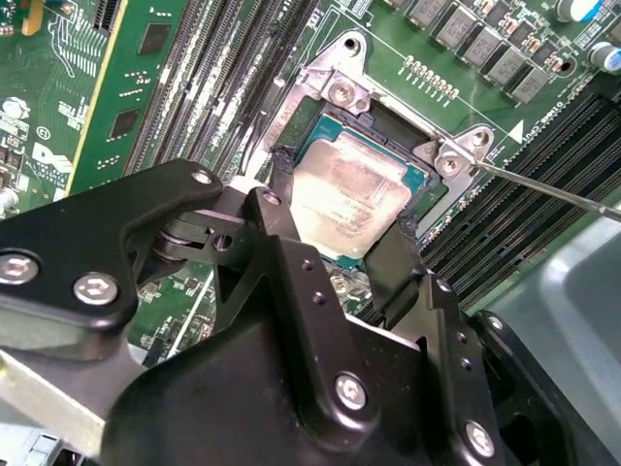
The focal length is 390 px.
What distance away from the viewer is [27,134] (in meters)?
0.147

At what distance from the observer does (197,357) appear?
0.063 m

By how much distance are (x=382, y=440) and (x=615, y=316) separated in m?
0.116

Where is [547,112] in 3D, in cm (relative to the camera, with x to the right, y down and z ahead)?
(8.2, -4.1, 13.0)

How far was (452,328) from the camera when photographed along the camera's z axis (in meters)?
0.094

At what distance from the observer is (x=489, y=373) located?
102 mm

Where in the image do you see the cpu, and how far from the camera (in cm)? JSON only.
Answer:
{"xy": [348, 189], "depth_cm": 13.9}

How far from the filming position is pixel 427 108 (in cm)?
13.2

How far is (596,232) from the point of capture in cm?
15.3

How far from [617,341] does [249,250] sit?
0.414 ft

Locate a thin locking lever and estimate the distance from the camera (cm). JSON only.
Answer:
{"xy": [553, 192], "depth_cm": 10.4}

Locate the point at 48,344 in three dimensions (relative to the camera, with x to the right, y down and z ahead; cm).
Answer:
(-3.9, 1.7, 5.7)

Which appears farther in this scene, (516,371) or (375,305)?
(375,305)

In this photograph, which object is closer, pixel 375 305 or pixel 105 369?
pixel 105 369

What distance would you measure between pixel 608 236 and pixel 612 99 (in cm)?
6.0

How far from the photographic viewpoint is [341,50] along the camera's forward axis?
0.402 ft

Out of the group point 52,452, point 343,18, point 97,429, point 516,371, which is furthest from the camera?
point 52,452

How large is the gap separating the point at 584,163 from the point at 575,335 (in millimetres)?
63

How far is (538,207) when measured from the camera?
150 millimetres
